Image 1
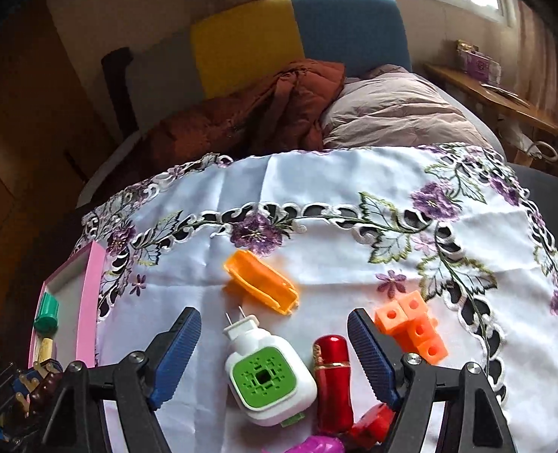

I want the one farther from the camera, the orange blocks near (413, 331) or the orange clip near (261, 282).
The orange clip.
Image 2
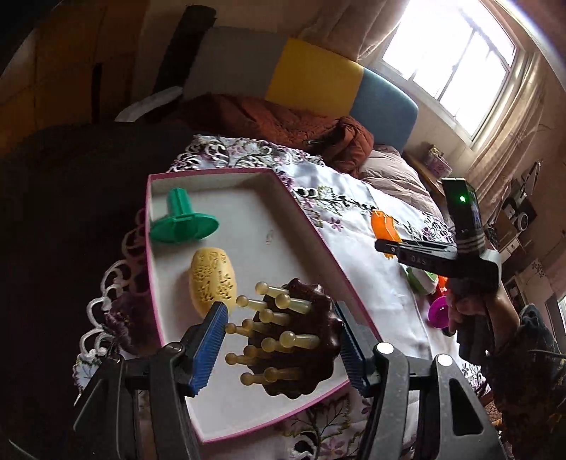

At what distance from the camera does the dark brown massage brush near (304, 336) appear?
3.3 in.
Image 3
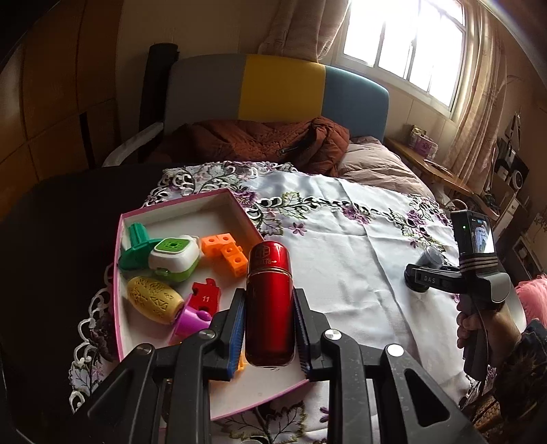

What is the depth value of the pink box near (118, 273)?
8.2 in.
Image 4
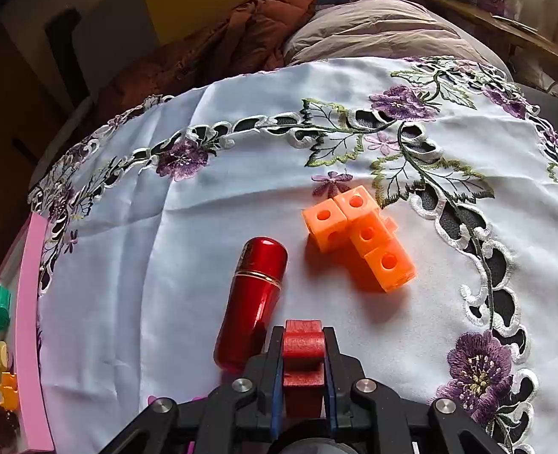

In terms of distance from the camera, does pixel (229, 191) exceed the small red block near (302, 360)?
Yep.
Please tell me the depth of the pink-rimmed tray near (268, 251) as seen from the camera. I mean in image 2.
10.2 in.
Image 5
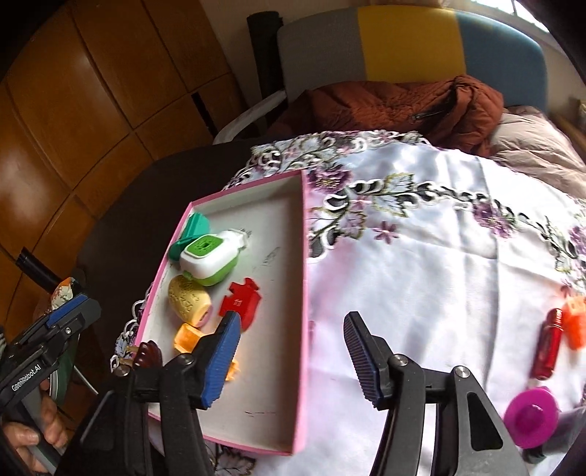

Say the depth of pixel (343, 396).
5.7 in.
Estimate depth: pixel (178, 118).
34.9 in.
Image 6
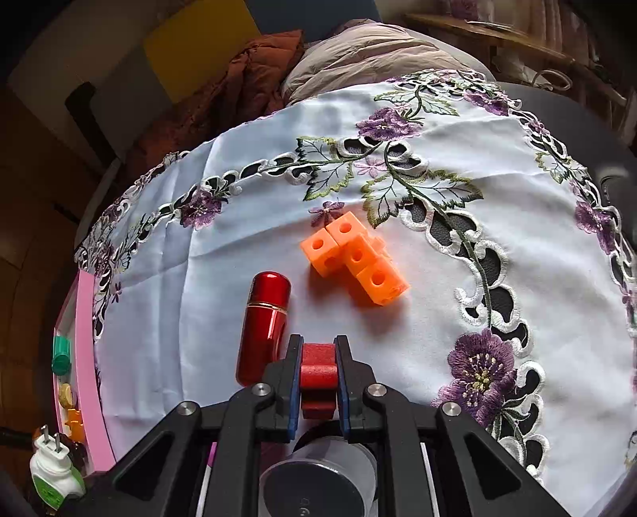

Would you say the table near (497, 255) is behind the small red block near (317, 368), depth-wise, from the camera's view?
Yep.
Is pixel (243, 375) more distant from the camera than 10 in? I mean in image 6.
Nope.
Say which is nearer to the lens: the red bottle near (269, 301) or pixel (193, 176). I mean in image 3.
The red bottle near (269, 301).
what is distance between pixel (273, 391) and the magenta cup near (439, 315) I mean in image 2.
13.3 in.
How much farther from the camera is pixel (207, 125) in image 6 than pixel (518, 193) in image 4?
12.2 in.
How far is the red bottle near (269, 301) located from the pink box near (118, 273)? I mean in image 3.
8.4 in.
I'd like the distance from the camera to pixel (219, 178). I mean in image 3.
16.4 in.
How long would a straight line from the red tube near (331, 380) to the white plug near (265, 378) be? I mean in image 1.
1.8 in.
